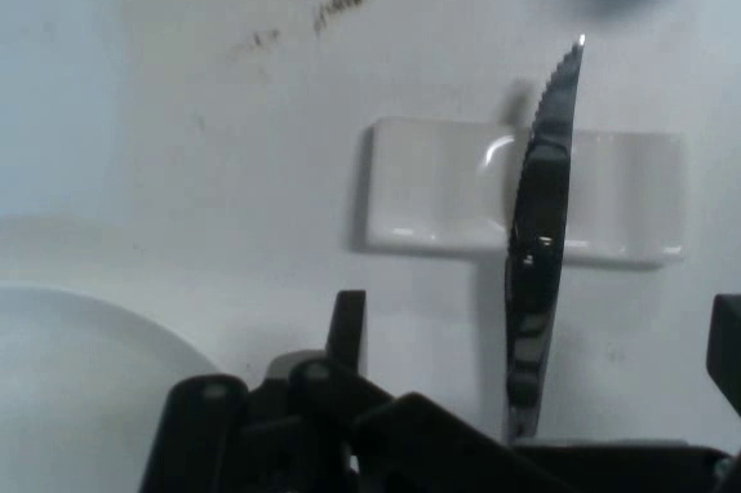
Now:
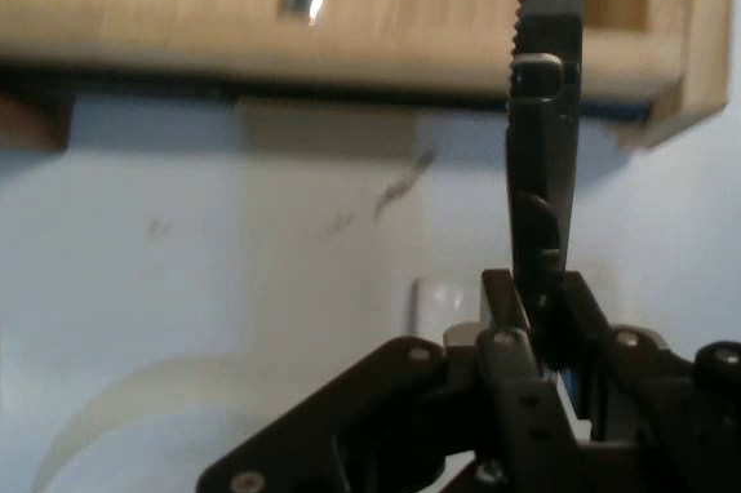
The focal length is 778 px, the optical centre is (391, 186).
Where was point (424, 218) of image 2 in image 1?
[389, 41]
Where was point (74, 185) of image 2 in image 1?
out of view
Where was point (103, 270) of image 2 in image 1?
out of view
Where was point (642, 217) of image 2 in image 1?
[711, 54]
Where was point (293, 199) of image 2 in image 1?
[190, 0]
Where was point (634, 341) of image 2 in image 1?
on the gripper
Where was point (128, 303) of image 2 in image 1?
out of view
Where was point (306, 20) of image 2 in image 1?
out of view
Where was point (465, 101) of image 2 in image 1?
out of view
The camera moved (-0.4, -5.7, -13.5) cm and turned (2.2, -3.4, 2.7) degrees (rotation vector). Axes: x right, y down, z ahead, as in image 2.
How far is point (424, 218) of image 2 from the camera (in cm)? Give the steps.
In image 1: (389, 41)
Lens distortion: small
Without the rotation = (389, 41) rotated by (-2.2, 3.4, -2.7) degrees = (429, 71)
Parallax in y = 71 − 218 = -147 px
Pixels from centre = 71 − 186 = -115 px
Depth = (focal length × move down − pixels from centre × move ahead) / parallax = (778 × (-5.7) − (-115) × (-13.5)) / (-147) = (-4434.6 − 1552.5) / (-147) = -5987.1 / (-147) = 40.7 cm
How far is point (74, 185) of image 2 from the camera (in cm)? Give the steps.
In image 1: out of view, so can't triangulate
Estimated depth ≈ 41.5 cm
